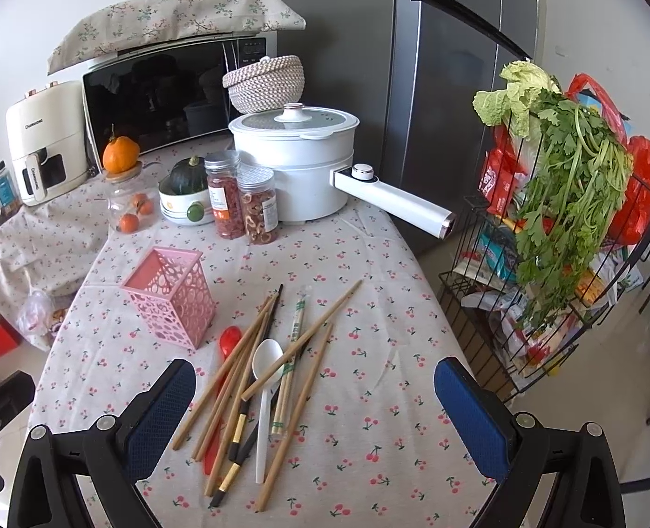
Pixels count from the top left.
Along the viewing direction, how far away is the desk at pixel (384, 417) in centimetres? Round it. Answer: 26cm
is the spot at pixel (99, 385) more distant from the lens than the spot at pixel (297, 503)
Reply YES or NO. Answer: YES
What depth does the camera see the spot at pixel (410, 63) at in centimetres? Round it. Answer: 47cm
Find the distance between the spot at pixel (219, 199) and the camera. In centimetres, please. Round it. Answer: 43cm
